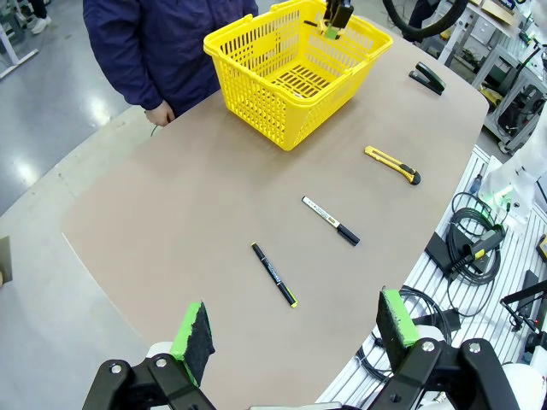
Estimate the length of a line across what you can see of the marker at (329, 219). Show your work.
Actual size ≈ 13.5 cm
Endpoints: (304, 197), (357, 243)
Apparent size = √((357 - 304)² + (243 - 197)²) = 70 px
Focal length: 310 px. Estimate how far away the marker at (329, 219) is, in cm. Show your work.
Distance = focal length × actual size / apparent size = 310 × 13.5 / 70 = 59.8 cm
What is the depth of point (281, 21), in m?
0.64
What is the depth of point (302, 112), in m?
0.50
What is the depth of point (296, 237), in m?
0.57
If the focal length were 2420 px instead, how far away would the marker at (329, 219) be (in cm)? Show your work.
Distance = focal length × actual size / apparent size = 2420 × 13.5 / 70 = 466.7 cm
